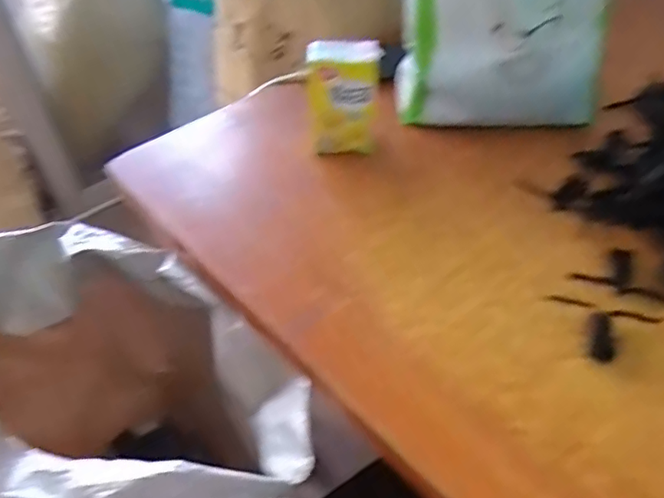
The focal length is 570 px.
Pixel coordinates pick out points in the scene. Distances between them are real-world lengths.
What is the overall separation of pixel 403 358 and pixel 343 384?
5.4 cm

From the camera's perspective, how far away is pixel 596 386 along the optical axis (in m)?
0.413

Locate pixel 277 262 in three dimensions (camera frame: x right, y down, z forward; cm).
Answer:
(-4.9, 1.2, 50.8)

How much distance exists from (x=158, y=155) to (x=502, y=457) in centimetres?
45.5

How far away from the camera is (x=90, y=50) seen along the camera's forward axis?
1185 mm

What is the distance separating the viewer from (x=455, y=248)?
0.512 meters

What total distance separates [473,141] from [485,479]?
0.368 meters

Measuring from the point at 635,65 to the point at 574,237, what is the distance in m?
0.513

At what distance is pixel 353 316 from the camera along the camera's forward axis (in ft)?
1.530

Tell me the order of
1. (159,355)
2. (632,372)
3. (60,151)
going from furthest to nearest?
1. (60,151)
2. (159,355)
3. (632,372)

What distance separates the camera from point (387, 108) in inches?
26.08

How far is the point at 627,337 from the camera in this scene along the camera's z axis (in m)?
0.434

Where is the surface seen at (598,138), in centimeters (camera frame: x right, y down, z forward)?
(28.3, -11.7, 60.1)

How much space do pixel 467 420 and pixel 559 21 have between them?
0.364m

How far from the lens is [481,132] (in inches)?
24.56

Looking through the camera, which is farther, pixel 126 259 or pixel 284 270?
pixel 126 259

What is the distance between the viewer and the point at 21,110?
3.836ft

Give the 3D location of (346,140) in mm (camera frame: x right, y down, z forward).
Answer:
(15, -112, 585)

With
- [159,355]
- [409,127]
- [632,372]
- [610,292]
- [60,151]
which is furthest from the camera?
[60,151]

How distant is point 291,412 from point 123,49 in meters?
1.012

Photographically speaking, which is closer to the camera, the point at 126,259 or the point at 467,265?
the point at 467,265

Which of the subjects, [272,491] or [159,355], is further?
[159,355]

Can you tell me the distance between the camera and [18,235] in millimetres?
582
